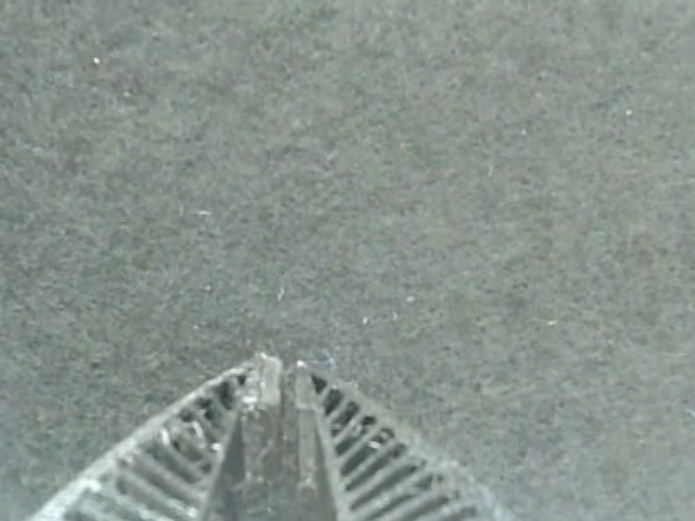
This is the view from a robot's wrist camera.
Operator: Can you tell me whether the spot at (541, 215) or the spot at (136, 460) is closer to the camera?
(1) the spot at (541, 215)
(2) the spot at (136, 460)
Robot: (2) the spot at (136, 460)
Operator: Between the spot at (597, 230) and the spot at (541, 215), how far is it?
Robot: 11 mm
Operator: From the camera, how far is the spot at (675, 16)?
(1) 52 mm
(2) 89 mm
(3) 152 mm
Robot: (3) 152 mm
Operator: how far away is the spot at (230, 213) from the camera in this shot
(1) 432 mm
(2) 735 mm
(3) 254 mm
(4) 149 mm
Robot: (4) 149 mm
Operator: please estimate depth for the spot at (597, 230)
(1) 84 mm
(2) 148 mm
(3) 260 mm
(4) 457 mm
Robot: (2) 148 mm
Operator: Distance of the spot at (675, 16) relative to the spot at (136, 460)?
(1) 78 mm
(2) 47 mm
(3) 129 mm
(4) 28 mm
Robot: (3) 129 mm
